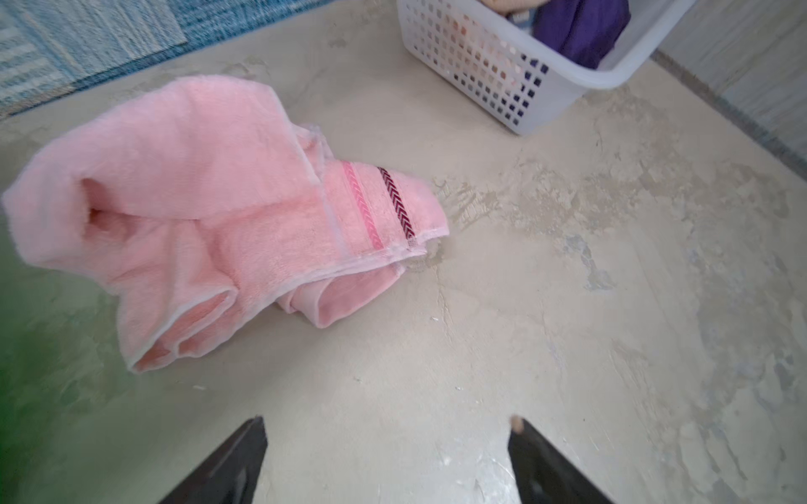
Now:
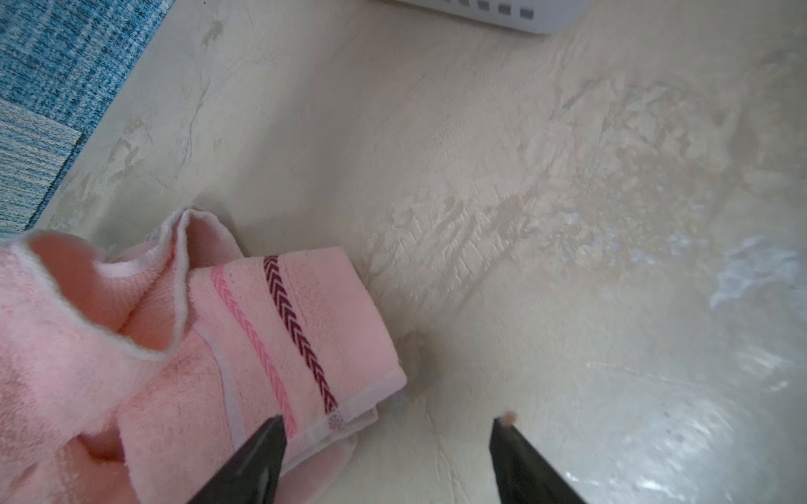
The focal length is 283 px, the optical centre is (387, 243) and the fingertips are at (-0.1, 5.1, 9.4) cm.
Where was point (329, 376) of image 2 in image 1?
[412, 222]
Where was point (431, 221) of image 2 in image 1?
[454, 189]
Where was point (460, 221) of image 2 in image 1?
[468, 194]
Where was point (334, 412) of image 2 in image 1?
[412, 238]
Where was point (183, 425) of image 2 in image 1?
[295, 234]
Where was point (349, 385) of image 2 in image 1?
[423, 227]
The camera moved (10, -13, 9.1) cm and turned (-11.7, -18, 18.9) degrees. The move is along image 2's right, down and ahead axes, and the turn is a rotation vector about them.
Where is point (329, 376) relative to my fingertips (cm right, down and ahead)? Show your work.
In image 1: (412, 222)
Lens distortion: small
Corrected for the turn = (412, 222) rotated by (11.7, 18, -18.9) degrees = (489, 135)
Parallax in y = 135 − 376 = -241 px
Pixels from centre = 135 − 243 = -108 px
Depth = (focal length × move down − pixels from centre × move ahead) ÷ parallax = (283 × (-13) − (-108) × 9.1) ÷ (-241) = (-3679 − (-982.8)) ÷ (-241) = -2696.2 ÷ (-241) = 11.2 cm
Right of the camera ≈ -2.3 cm
Down from the camera ≈ 4.9 cm
Offset = (right, down, depth) − fingertips = (-2.3, 4.9, 11.2) − (-0.1, 5.1, 9.4) = (-2.2, -0.2, 1.8) cm
Between the fingers? no
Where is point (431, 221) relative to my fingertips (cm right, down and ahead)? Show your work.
In image 1: (454, 189)
Lens distortion: small
Corrected for the turn = (454, 189) rotated by (11.7, 18, -18.9) degrees = (529, 75)
Parallax in y = 75 − 221 = -146 px
Pixels from centre = 75 − 243 = -168 px
Depth = (focal length × move down − pixels from centre × move ahead) ÷ parallax = (283 × (-13) − (-168) × 9.1) ÷ (-146) = (-3679 − (-1528.8)) ÷ (-146) = -2150.2 ÷ (-146) = 14.7 cm
Right of the camera = (x − centre x) × depth ÷ focal length = (431 − 387) × 14.7 ÷ 283 = 2.3 cm
Down from the camera = (y − centre y) × depth ÷ focal length = (221 − 243) × 14.7 ÷ 283 = -1.1 cm
Offset = (right, down, depth) − fingertips = (2.3, -1.1, 14.7) − (-0.1, 5.1, 9.4) = (2.4, -6.2, 5.3) cm
Between the fingers? no
